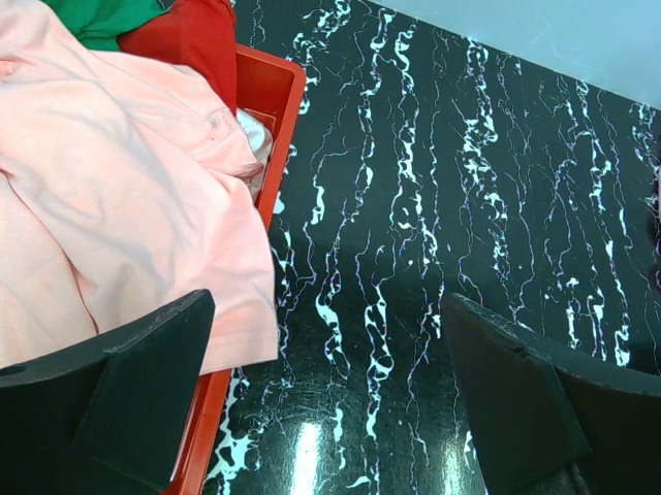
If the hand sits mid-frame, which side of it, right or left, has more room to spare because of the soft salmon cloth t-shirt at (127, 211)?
right
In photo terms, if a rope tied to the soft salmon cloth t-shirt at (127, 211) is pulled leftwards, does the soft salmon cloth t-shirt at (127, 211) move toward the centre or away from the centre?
away from the centre
